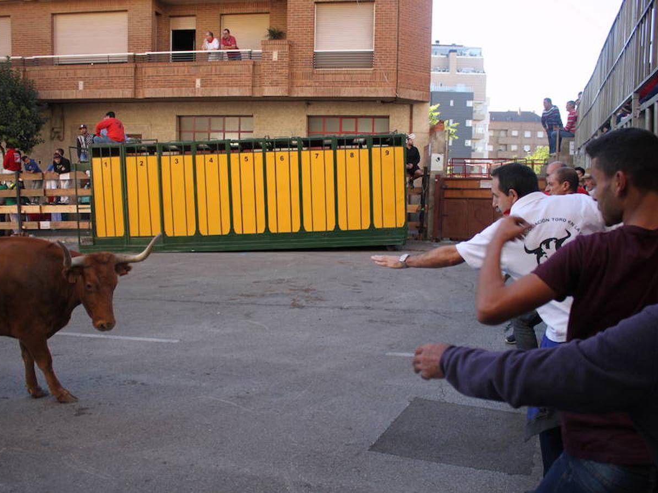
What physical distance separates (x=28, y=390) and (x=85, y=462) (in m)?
1.55

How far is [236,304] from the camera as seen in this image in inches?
369

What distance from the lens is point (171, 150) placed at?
50.9 feet

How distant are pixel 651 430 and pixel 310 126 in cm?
2214

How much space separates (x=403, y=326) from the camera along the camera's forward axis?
26.3 feet

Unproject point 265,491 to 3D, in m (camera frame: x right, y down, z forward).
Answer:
(-0.35, 1.36, 3.75)

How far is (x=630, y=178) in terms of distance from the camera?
217cm

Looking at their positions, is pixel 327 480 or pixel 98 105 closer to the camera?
pixel 327 480

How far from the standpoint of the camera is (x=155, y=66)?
22585 mm

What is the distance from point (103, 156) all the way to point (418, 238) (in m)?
7.86

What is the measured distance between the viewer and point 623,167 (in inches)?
85.3

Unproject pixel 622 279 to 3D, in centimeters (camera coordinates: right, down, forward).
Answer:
(87, 10, 204)

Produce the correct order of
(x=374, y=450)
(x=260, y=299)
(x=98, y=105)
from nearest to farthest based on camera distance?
(x=374, y=450) → (x=260, y=299) → (x=98, y=105)

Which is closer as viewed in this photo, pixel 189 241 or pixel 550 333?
pixel 550 333

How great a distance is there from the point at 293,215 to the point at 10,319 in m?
10.2

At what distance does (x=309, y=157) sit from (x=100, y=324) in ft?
33.8

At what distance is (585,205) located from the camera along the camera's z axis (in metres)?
3.57

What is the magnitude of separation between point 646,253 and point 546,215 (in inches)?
60.3

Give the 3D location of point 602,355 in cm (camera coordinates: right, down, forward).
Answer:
(65, 26, 164)

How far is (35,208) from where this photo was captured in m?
17.2

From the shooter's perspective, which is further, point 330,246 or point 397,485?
point 330,246

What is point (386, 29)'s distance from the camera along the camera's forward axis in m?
21.9

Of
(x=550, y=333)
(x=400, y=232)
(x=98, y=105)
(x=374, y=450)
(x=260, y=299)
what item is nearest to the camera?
(x=550, y=333)
